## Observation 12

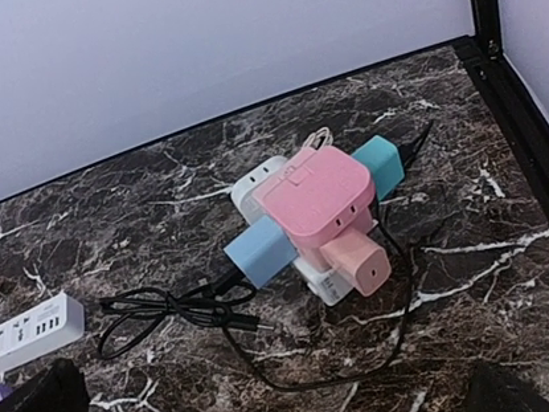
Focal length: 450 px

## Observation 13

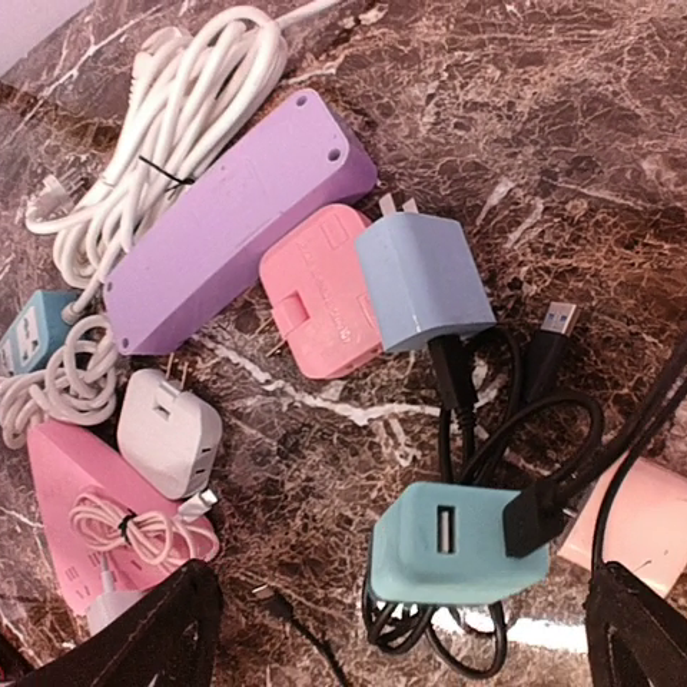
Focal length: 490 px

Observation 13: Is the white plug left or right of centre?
left
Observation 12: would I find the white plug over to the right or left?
left
